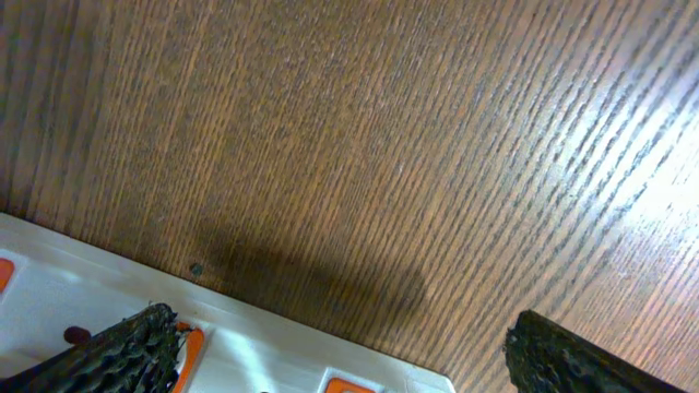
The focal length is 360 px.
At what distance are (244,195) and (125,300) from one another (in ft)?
0.145

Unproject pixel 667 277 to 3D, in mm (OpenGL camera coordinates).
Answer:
(112, -29, -123)

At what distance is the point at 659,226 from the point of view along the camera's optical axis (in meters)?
0.119

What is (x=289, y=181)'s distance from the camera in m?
0.113

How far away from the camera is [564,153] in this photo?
11.3 centimetres

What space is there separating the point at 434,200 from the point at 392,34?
2.06 inches

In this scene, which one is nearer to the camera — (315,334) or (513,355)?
(513,355)

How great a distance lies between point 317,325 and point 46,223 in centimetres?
9.5

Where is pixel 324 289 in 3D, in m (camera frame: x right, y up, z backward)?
(-0.007, -0.032, -0.121)

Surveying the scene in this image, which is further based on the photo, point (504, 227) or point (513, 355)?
point (504, 227)

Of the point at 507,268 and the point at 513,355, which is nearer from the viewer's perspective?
the point at 513,355

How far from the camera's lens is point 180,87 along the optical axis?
107mm

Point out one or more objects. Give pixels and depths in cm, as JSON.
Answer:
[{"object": "orange-red switch", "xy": [192, 352], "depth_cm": 10.0}, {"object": "socket strip", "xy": [262, 338], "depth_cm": 10.5}]

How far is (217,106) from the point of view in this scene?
0.108 meters

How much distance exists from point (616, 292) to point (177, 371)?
0.477 feet

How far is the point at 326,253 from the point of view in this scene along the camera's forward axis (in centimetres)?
11.8

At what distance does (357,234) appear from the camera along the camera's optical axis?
117 mm

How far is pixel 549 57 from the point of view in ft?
0.349
